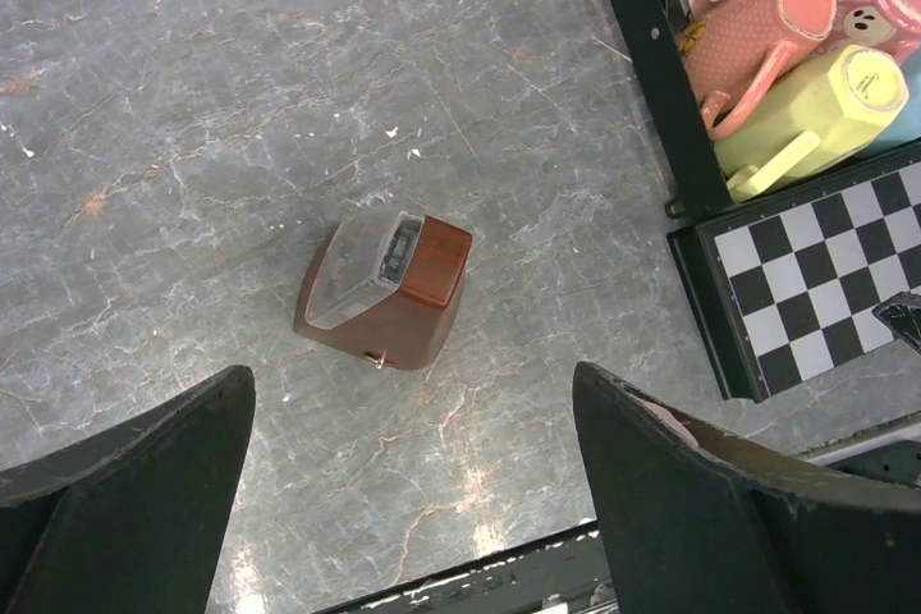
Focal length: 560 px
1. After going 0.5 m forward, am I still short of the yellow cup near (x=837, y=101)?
No
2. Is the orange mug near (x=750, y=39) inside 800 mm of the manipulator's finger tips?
Yes
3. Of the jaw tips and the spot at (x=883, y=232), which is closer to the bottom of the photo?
The jaw tips
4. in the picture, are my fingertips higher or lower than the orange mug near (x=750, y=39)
Lower
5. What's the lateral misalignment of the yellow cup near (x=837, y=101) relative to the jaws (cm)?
29.4 cm to the right
